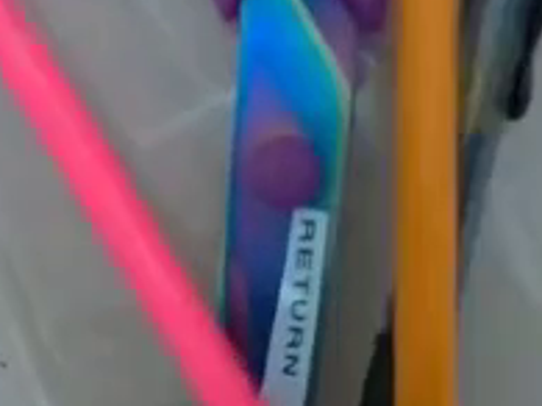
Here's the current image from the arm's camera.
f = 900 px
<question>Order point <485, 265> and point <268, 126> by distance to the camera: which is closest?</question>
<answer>point <268, 126></answer>
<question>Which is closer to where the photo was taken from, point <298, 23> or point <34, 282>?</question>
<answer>point <298, 23></answer>
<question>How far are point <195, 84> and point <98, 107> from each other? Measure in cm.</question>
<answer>3</answer>
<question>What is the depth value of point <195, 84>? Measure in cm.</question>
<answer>28</answer>
